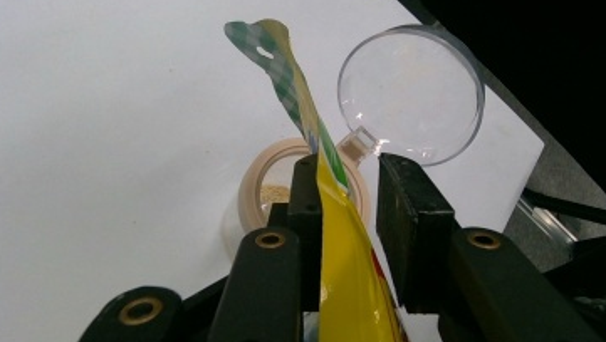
What's nearer the camera in this picture, the spot at [334, 121] or the spot at [69, 71]?
The spot at [69, 71]
how far away is the spot at [108, 143] from the camera in this shot
Give it in centimetres.
Around 27.9 centimetres
Taking the spot at [452, 289] as the closer one, how much farther is the spot at [546, 259]? Give it in centimetres.
Around 119.5 centimetres
Which sits further from the lens, the spot at [454, 302] or the spot at [190, 7]?
The spot at [190, 7]
